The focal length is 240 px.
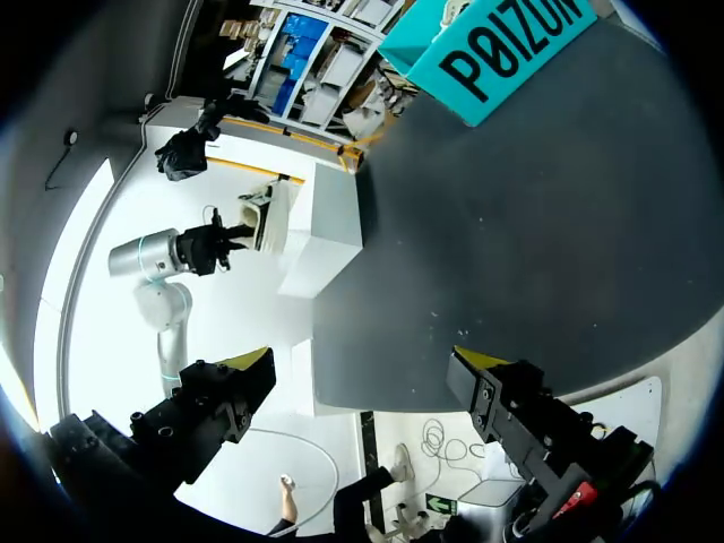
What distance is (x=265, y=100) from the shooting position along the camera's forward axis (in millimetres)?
2063

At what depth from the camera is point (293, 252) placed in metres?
0.93

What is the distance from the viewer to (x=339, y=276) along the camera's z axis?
2.310 ft

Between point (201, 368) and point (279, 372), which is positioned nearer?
point (201, 368)

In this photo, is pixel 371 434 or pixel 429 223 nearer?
pixel 429 223

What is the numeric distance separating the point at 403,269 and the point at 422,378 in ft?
0.67

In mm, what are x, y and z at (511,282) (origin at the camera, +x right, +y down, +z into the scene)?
(181, 17, 253)

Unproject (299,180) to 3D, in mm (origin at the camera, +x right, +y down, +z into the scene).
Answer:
(-471, -641, 1618)

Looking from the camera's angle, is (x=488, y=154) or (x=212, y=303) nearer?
(x=488, y=154)

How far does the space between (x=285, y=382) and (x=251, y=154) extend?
199.2 cm

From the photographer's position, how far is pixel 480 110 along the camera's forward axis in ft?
0.96

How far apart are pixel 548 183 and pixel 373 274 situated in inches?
15.87

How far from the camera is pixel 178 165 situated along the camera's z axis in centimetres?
107.5

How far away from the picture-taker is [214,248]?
1.289ft

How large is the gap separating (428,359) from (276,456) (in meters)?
1.58

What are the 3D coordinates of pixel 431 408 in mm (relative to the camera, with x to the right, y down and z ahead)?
(106, 221, 319)

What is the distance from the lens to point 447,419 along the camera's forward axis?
41.86 inches

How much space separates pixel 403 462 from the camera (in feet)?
3.99

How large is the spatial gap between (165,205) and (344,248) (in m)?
1.83

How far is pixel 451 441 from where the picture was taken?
0.98 metres

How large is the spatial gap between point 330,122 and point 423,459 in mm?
3215

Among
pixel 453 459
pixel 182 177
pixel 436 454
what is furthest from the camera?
pixel 182 177

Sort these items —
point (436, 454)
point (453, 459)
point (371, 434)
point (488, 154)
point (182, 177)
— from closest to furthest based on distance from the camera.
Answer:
point (488, 154) → point (453, 459) → point (436, 454) → point (182, 177) → point (371, 434)
